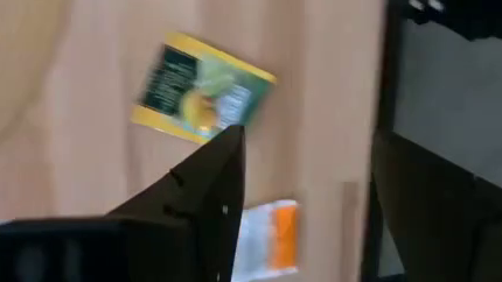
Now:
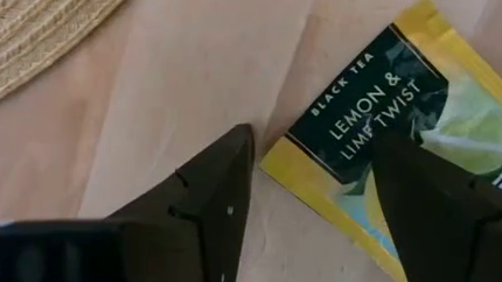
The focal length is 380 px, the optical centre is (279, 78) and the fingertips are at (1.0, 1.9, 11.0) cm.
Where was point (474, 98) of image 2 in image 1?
[209, 62]
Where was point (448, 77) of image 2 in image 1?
[195, 57]
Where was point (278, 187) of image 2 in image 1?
[147, 127]
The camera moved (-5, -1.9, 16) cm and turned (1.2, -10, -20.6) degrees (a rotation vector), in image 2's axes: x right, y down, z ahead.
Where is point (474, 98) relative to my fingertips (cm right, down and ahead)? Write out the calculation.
Same point in image 1: (209, 62)
Lens distortion: small
Corrected for the turn = (209, 62) rotated by (-1.2, 10, 20.6) degrees = (283, 58)
Disparity in x = 283 - 474 = -191 px
Pixels from centre = 283 - 279 = 4 px
Depth = (focal length · move right - pixels from centre · move ahead) / disparity = (380 · (-5) - 4 · 16) / (-191) = (-1900 - 64) / (-191) = -1964 / (-191) = 10.3 cm
Right of the camera = (x - centre x) · depth / focal length = (474 - 279) · 10.3 / 380 = 5.3 cm
Down from the camera = (y - centre y) · depth / focal length = (98 - 78) · 10.3 / 380 = 0.5 cm
Offset = (right, down, depth) - fingertips = (5.3, 0.5, 10.3) - (1.0, 1.9, 11.0) = (4.3, -1.4, -0.7) cm
Between the fingers? maybe
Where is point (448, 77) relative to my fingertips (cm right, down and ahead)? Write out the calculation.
Same point in image 1: (195, 57)
Lens distortion: small
Corrected for the turn = (195, 57) rotated by (-1.2, 10, 20.6) degrees = (272, 49)
Disparity in x = 272 - 448 = -176 px
Pixels from centre = 272 - 279 = -7 px
Depth = (focal length · move right - pixels from centre · move ahead) / disparity = (380 · (-5) - (-7) · 16) / (-176) = (-1900 - (-112)) / (-176) = -1788 / (-176) = 10.2 cm
Right of the camera = (x - centre x) · depth / focal length = (448 - 279) · 10.2 / 380 = 4.5 cm
Down from the camera = (y - centre y) · depth / focal length = (77 - 78) · 10.2 / 380 = 0.0 cm
Offset = (right, down, depth) - fingertips = (4.5, 0.0, 10.2) - (1.0, 1.9, 11.0) = (3.5, -1.9, -0.8) cm
Between the fingers? no
